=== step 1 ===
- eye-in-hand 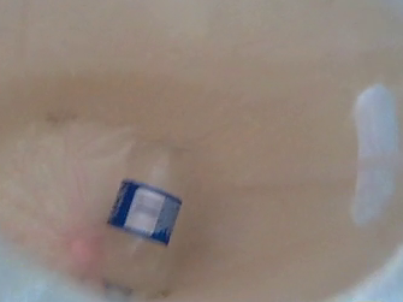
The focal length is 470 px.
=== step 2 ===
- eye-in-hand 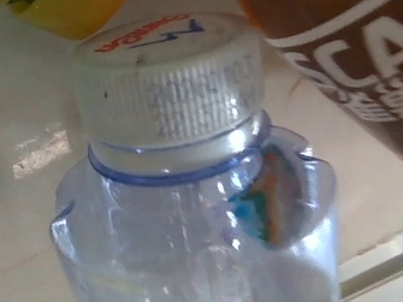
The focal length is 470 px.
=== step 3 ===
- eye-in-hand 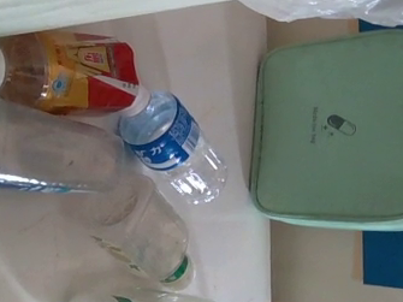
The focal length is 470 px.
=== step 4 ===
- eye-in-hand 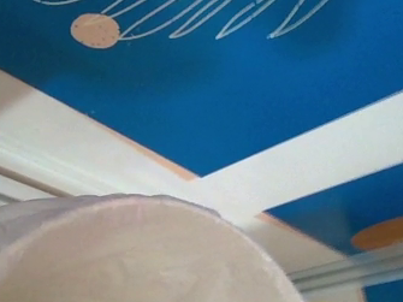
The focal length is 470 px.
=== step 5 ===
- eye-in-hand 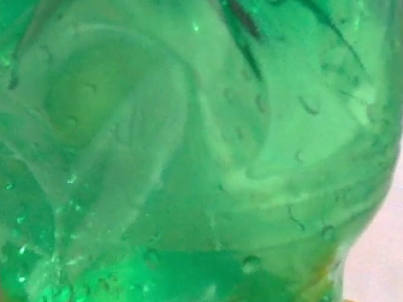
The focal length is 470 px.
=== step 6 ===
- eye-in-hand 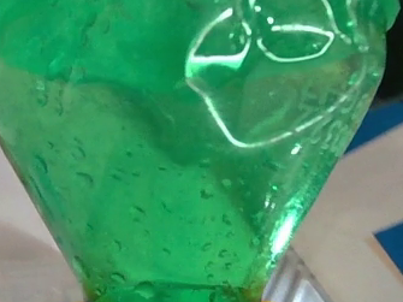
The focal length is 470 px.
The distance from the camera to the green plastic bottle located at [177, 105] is 6.5cm.
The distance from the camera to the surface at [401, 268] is 71.6cm.
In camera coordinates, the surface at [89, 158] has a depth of 6.9cm.
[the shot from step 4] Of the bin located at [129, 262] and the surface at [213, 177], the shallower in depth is the bin located at [129, 262].
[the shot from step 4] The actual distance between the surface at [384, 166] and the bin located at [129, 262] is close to 38.2cm.
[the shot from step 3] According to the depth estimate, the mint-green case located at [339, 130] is 63.9cm from the camera.
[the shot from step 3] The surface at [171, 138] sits 41.9cm from the camera.
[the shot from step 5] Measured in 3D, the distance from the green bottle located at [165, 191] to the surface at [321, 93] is 2.7cm.
